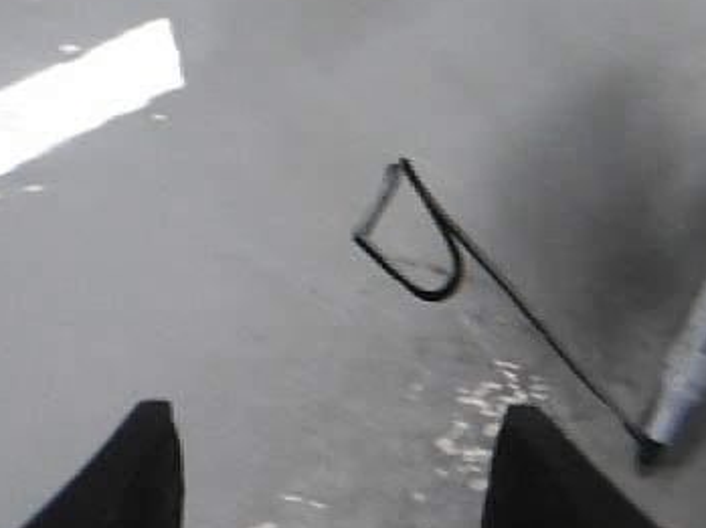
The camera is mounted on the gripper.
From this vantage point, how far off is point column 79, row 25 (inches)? 10.1 in
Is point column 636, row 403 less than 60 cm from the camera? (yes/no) Yes
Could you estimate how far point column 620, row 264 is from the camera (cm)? 29.8 cm
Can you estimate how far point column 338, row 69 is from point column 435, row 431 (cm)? 10.8 cm
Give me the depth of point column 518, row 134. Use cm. 30.6 cm
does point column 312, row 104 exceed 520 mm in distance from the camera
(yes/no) No
